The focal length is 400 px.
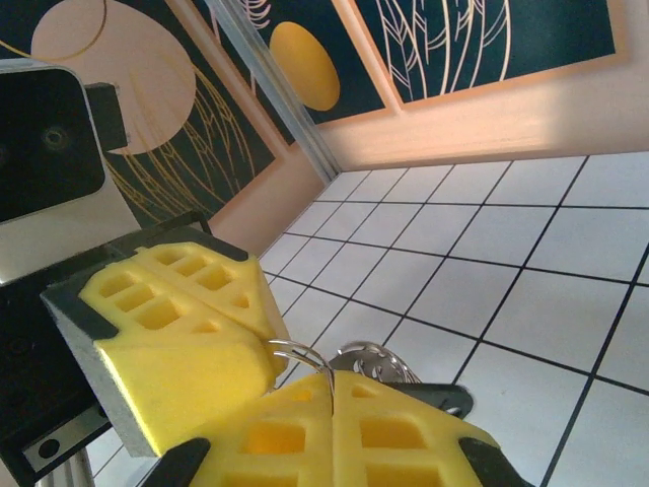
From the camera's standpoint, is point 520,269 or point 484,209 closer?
point 520,269

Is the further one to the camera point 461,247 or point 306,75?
point 306,75

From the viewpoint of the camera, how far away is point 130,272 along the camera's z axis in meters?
0.12

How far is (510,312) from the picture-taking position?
0.40 meters

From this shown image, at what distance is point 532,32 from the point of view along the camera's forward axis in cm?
47.1

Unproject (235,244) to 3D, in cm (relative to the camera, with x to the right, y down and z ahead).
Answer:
(-18.4, -0.8, 83.6)

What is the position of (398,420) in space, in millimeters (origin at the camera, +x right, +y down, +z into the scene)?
(13, 30, 70)

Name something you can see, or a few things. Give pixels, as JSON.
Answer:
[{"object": "key", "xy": [377, 359]}, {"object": "keyring", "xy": [302, 354]}]

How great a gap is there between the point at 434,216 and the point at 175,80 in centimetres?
53.1

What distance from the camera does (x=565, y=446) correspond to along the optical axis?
0.29m

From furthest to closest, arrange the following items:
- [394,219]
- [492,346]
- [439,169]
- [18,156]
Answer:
[439,169] → [394,219] → [492,346] → [18,156]

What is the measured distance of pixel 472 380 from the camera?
1.207 feet

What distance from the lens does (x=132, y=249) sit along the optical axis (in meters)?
0.13

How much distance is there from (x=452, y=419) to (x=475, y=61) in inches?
22.96

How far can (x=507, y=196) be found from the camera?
534 millimetres

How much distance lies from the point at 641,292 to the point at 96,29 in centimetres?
82.4

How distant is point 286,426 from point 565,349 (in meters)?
0.35

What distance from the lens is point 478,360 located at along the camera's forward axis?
14.96 inches
